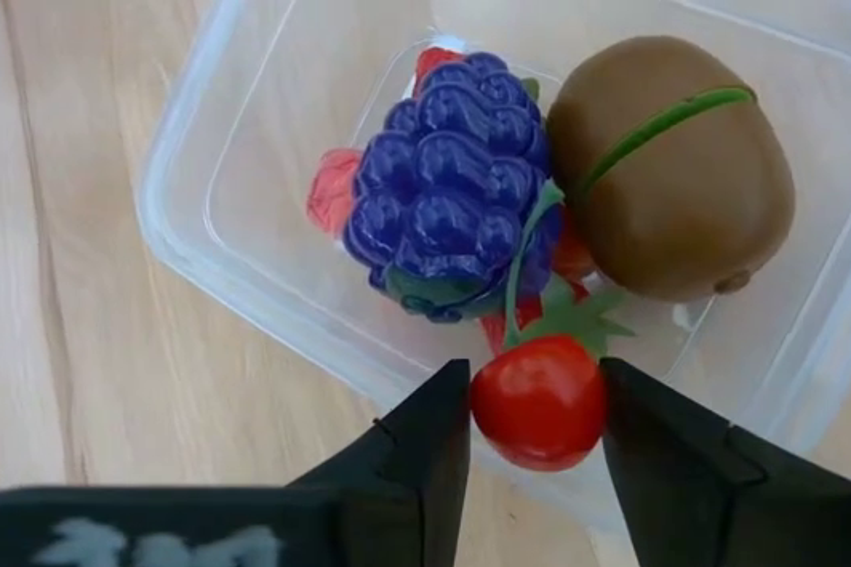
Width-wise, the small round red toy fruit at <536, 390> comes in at 2.4 centimeters.
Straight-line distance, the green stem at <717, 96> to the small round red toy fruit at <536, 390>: 7.4 centimeters.
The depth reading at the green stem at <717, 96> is 11.0 centimeters.
